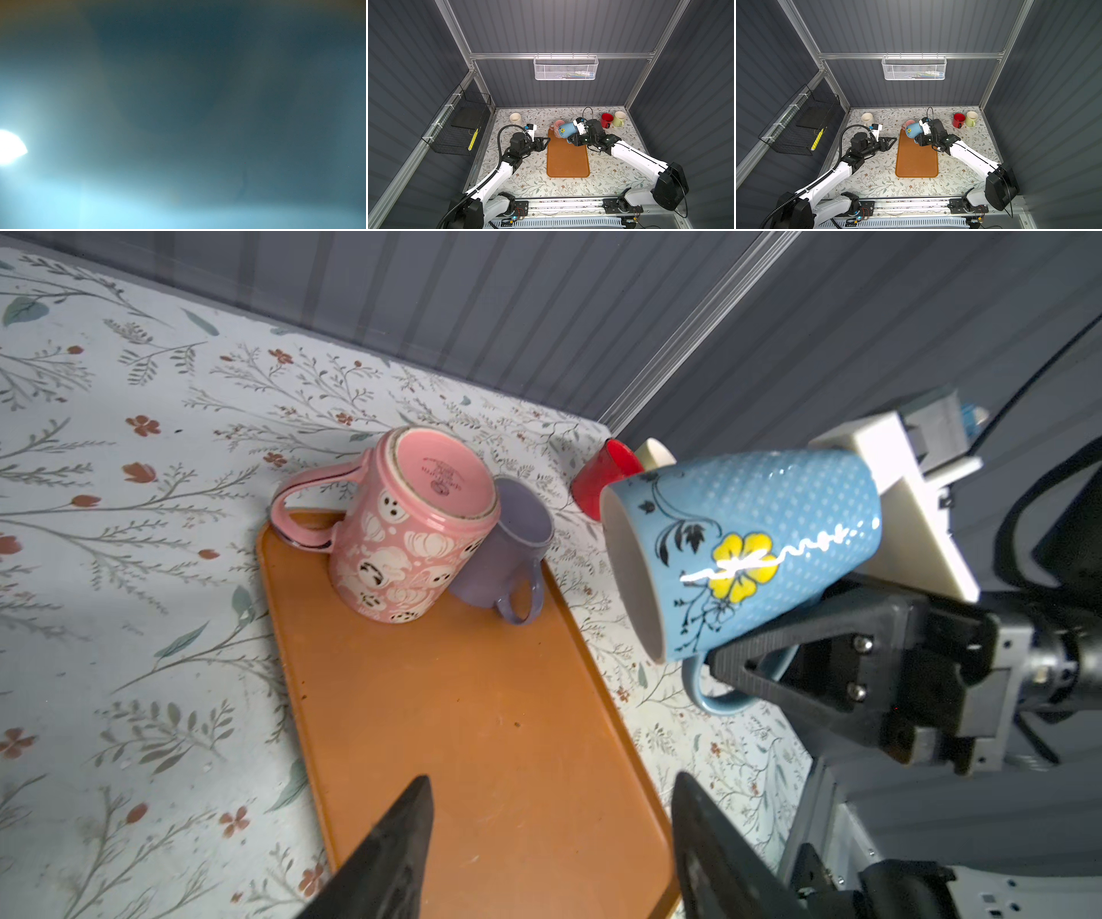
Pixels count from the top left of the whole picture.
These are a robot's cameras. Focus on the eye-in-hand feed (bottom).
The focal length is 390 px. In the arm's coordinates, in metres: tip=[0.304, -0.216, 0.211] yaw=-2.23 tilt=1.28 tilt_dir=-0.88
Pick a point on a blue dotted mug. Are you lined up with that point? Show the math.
Blue dotted mug: pixel (745, 553)
Where the gripper would land, going straight down: (340, 888)
Offset right in the picture: about 0.059 m
Offset up in the picture: about 0.077 m
Picture right, in the arm's axes = (cos(yaw), sin(yaw)) = (cos(-2.23), sin(-2.23)) = (-0.612, -0.790)
Picture up, in the arm's axes = (-sin(yaw), cos(yaw)) = (0.790, -0.612)
Move = offset right * picture right + offset up * picture up = 0.059 * (-0.612, -0.790) + 0.077 * (0.790, -0.612) = (0.025, -0.094) m
New position = tip + move = (0.304, -0.216) + (0.025, -0.094) = (0.329, -0.310) m
Distance to move = sqrt(0.025^2 + (-0.094)^2) = 0.097 m
Lined up (within 0.02 m)? 0.097 >= 0.02, so no
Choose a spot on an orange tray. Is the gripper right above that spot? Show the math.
Orange tray: pixel (477, 708)
Where the gripper would land, going straight down: (340, 888)
Offset right in the picture: about 0.066 m
Offset up in the picture: about 0.112 m
Picture right, in the arm's axes = (cos(yaw), sin(yaw)) = (cos(-2.23), sin(-2.23)) = (-0.612, -0.790)
Picture up, in the arm's axes = (-sin(yaw), cos(yaw)) = (0.790, -0.612)
Move = offset right * picture right + offset up * picture up = 0.066 * (-0.612, -0.790) + 0.112 * (0.790, -0.612) = (0.048, -0.121) m
New position = tip + move = (0.304, -0.216) + (0.048, -0.121) = (0.352, -0.337) m
Distance to move = sqrt(0.048^2 + (-0.121)^2) = 0.130 m
Lined up (within 0.02 m)? 0.130 >= 0.02, so no
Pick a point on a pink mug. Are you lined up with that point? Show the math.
Pink mug: pixel (411, 530)
Where the gripper would land, going straight down: (340, 888)
Offset right in the picture: about -0.038 m, ignoring height (the point only appears right of the landing spot because of the viewpoint)
Offset up in the picture: about 0.148 m
Picture right, in the arm's axes = (cos(yaw), sin(yaw)) = (cos(-2.23), sin(-2.23)) = (-0.612, -0.790)
Picture up, in the arm's axes = (-sin(yaw), cos(yaw)) = (0.790, -0.612)
Move = offset right * picture right + offset up * picture up = -0.038 * (-0.612, -0.790) + 0.148 * (0.790, -0.612) = (0.140, -0.061) m
New position = tip + move = (0.304, -0.216) + (0.140, -0.061) = (0.444, -0.277) m
Distance to move = sqrt(0.140^2 + (-0.061)^2) = 0.153 m
Lined up (within 0.02 m)? 0.153 >= 0.02, so no
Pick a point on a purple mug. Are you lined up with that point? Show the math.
Purple mug: pixel (512, 553)
Where the gripper would land, going straight down: (340, 888)
Offset right in the picture: about 0.045 m
Offset up in the picture: about 0.200 m
Picture right, in the arm's axes = (cos(yaw), sin(yaw)) = (cos(-2.23), sin(-2.23)) = (-0.612, -0.790)
Picture up, in the arm's axes = (-sin(yaw), cos(yaw)) = (0.790, -0.612)
Move = offset right * picture right + offset up * picture up = 0.045 * (-0.612, -0.790) + 0.200 * (0.790, -0.612) = (0.130, -0.158) m
New position = tip + move = (0.304, -0.216) + (0.130, -0.158) = (0.434, -0.374) m
Distance to move = sqrt(0.130^2 + (-0.158)^2) = 0.205 m
Lined up (within 0.02 m)? 0.205 >= 0.02, so no
